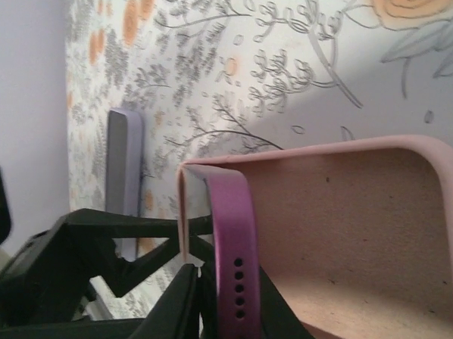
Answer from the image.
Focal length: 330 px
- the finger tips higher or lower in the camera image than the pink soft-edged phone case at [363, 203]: lower
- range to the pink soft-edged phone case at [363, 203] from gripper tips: 52 mm
